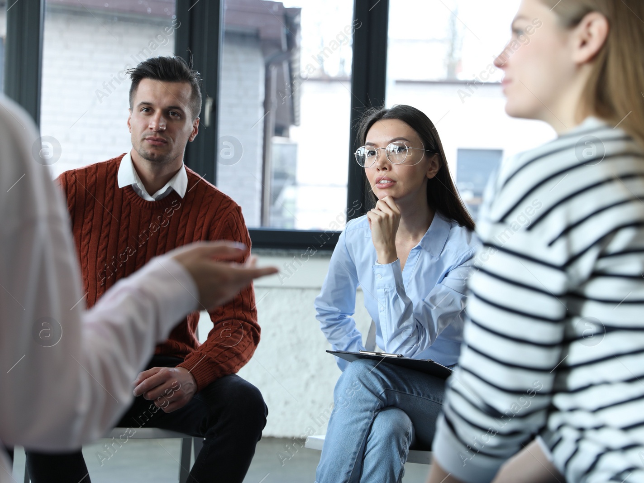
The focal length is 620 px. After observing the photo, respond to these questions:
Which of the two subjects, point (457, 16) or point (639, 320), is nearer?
point (639, 320)

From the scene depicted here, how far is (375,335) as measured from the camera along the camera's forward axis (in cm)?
205

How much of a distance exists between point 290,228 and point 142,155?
4.06 ft

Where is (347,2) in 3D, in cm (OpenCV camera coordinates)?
(13, -121, 311)

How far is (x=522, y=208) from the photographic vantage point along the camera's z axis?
2.42ft

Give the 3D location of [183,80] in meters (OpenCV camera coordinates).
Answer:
(-0.48, -0.56, 2.16)

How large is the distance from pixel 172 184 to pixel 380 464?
44.0 inches

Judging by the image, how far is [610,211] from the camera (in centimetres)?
71

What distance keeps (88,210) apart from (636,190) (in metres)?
1.72

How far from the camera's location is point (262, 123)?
3194 mm

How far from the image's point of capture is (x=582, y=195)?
72cm

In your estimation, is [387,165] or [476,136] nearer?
[387,165]

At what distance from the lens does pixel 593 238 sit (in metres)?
0.71

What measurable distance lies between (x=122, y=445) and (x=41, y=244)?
8.89 ft

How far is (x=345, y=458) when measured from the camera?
1.48 meters

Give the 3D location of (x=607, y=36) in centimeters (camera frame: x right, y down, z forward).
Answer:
(36, -26, 79)

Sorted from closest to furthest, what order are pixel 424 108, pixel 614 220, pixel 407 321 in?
pixel 614 220
pixel 407 321
pixel 424 108

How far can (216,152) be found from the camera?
3118 mm

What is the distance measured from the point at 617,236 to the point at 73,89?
3043 millimetres

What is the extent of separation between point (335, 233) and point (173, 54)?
1.20m

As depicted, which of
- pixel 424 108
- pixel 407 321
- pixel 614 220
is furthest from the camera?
pixel 424 108

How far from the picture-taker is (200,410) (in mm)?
1772

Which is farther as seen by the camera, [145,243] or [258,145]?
[258,145]
